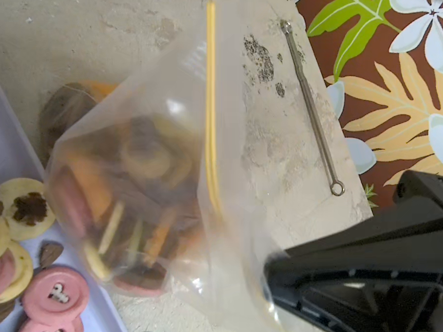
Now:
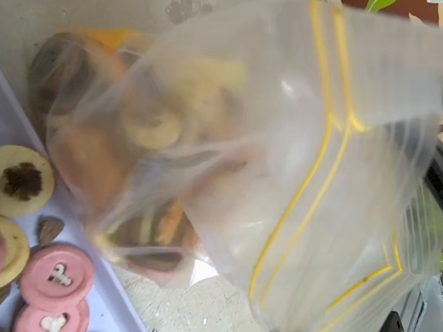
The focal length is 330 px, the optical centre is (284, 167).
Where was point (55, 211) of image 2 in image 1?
[56, 236]
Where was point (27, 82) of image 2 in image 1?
[38, 125]
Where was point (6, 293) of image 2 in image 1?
[11, 309]
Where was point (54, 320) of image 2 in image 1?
out of view
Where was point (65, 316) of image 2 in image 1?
out of view
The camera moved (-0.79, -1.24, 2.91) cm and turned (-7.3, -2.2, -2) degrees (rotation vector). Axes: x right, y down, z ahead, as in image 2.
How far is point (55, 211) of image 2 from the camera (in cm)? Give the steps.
Same point in image 1: (56, 236)
Lens distortion: small, but non-square pixels can throw off triangulation
Depth: about 16.7 cm
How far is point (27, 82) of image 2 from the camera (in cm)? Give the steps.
Same point in image 1: (38, 125)
Lens distortion: small, but non-square pixels can throw off triangulation
Depth: about 16.9 cm
